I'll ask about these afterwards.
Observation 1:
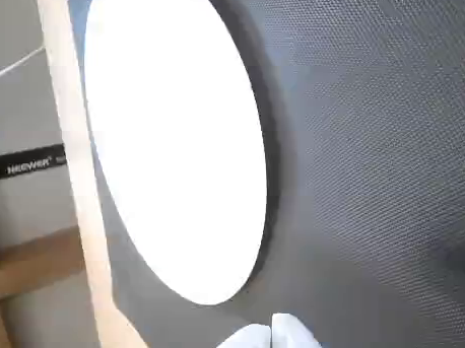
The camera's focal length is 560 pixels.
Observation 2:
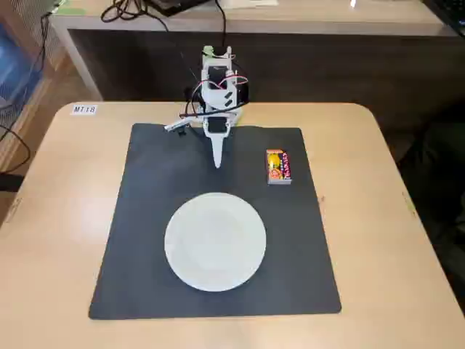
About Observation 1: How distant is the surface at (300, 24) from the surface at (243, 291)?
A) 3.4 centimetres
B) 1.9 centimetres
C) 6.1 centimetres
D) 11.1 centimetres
D) 11.1 centimetres

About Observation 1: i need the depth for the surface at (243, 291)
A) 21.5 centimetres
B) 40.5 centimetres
A) 21.5 centimetres

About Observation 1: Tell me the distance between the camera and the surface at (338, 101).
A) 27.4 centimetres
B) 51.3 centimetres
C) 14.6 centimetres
C) 14.6 centimetres

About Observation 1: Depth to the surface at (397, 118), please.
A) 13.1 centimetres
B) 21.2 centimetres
A) 13.1 centimetres

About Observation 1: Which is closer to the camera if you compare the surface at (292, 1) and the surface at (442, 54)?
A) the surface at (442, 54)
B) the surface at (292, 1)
A) the surface at (442, 54)

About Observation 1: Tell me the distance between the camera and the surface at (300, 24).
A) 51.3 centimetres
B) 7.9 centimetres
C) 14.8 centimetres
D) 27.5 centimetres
C) 14.8 centimetres

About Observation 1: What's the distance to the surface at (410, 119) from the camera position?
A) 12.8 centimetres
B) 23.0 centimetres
A) 12.8 centimetres

